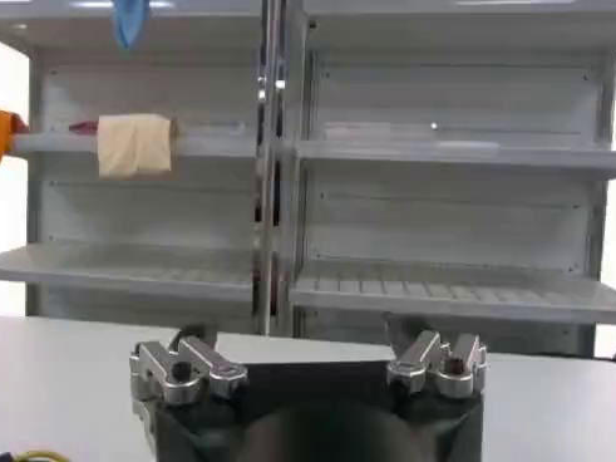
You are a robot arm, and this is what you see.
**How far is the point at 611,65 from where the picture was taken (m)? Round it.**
1.27 meters

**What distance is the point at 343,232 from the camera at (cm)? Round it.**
140 centimeters

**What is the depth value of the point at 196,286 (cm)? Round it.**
107 centimeters

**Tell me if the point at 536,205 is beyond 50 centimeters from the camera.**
yes

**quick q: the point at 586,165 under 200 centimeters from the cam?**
yes

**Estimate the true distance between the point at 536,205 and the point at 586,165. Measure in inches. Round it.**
14 inches

